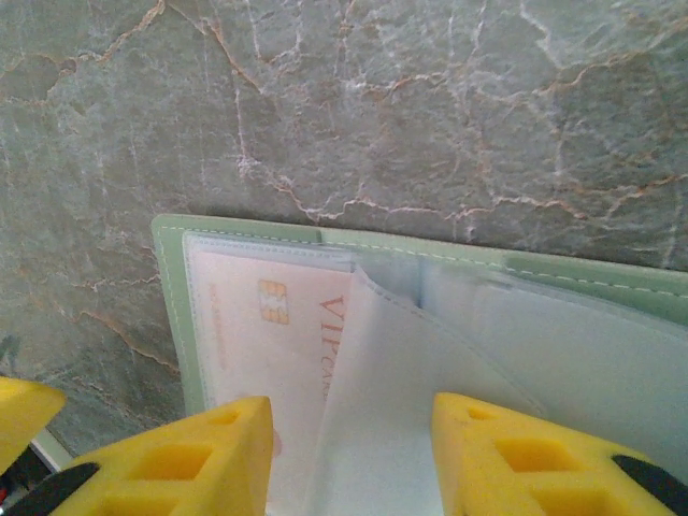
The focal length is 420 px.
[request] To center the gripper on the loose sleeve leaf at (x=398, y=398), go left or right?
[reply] Right.
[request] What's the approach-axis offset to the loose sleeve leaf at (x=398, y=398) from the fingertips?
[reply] 7 millimeters.
